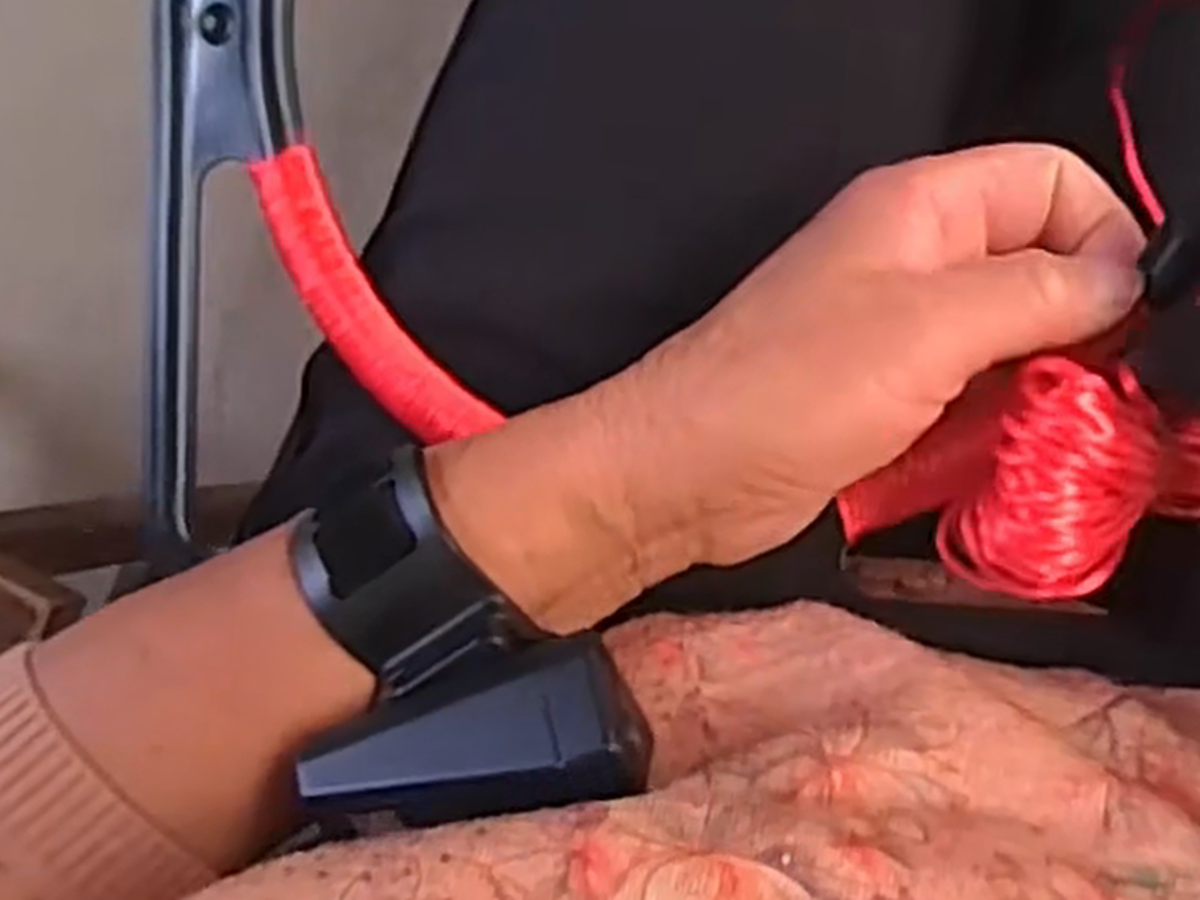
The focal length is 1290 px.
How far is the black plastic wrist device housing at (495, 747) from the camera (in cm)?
26.3
